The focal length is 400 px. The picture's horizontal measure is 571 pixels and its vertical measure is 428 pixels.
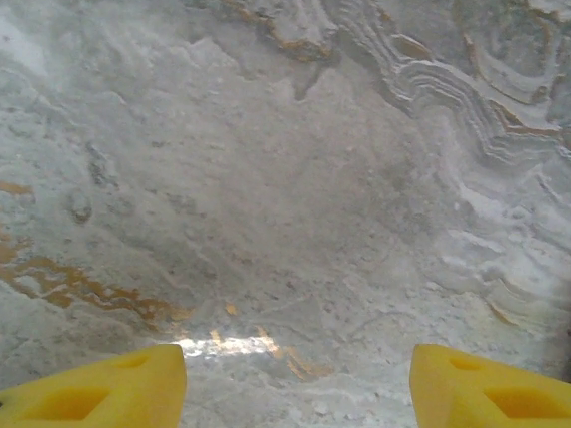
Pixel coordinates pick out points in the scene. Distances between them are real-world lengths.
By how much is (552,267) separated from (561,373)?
62 mm

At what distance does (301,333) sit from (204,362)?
0.102ft

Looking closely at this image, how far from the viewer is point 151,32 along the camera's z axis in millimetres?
92

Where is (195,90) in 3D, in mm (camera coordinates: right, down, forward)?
(-22, -31, 98)

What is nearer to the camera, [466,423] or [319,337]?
[466,423]

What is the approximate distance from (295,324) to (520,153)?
110 millimetres

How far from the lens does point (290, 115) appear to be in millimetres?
110

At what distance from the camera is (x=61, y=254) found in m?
0.092

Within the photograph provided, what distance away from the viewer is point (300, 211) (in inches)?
4.58

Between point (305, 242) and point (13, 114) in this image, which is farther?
point (305, 242)

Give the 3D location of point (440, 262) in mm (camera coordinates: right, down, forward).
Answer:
(57, 18, 144)

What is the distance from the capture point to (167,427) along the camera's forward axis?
8.2cm

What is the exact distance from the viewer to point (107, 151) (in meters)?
0.093

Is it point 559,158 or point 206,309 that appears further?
point 559,158

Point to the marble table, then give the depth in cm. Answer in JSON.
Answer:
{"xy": [267, 177], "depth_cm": 11.0}

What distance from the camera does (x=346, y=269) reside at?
12.7 centimetres

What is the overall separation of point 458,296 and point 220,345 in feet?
0.308

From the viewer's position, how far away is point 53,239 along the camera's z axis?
0.091 meters
